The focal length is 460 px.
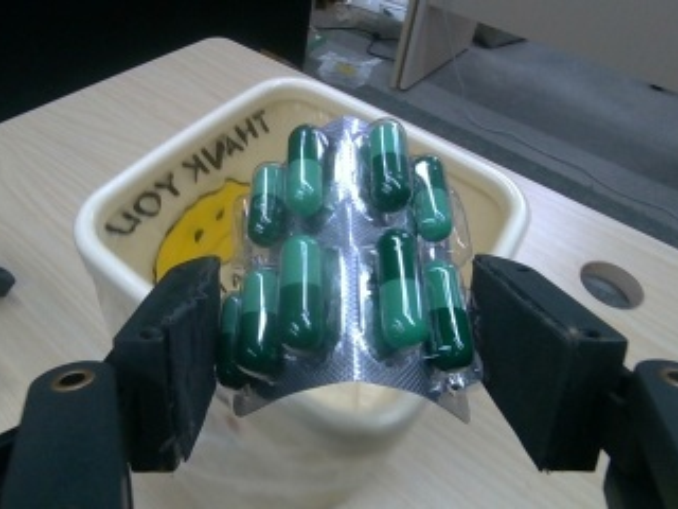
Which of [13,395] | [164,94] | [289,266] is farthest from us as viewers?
[164,94]

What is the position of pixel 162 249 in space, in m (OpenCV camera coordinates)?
(-0.095, -0.003, 0.241)

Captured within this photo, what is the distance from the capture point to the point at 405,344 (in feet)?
0.279

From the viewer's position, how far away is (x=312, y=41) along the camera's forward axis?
2.057 m

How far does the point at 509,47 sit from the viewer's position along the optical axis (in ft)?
7.326

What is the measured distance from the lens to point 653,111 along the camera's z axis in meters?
1.991

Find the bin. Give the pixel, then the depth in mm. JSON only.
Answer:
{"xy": [172, 177], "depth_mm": 223}

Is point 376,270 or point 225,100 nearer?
point 376,270

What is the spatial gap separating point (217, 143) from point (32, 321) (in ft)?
0.646

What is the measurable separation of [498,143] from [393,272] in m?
1.763

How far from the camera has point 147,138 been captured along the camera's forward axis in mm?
448

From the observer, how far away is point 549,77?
2088 millimetres

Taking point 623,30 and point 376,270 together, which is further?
point 623,30

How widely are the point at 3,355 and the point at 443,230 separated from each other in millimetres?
317

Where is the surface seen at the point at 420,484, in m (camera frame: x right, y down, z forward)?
(0.047, 0.135, 0.273)

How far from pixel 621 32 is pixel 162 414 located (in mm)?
1678

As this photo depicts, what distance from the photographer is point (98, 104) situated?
0.474 m

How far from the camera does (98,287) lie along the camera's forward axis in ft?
0.587
